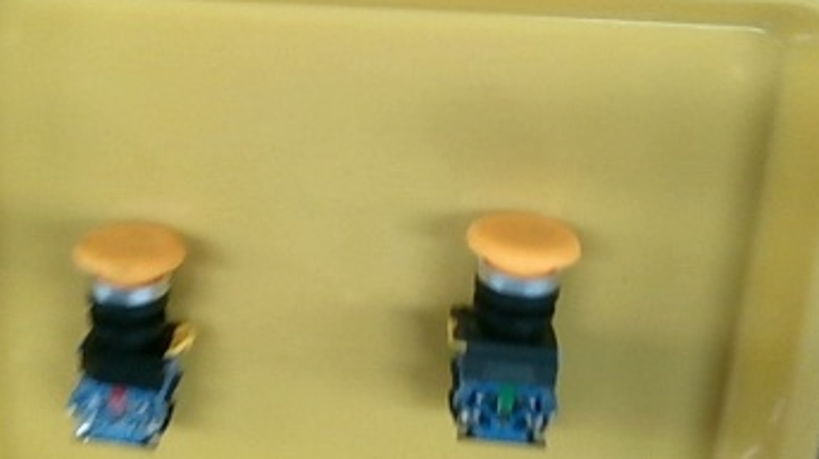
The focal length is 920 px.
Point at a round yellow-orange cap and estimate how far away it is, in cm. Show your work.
Location: (524, 246)
Edge pixels: (467, 244), (579, 244)
Size in pixels = 579 - 467 = 112 px
Physical size ≈ 3.8 cm
Distance from the camera = focal length · physical size / size in pixels = 920 · 3.8 / 112 = 31.2 cm
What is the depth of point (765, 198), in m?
0.325
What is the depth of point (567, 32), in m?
0.316
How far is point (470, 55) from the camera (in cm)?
32.1
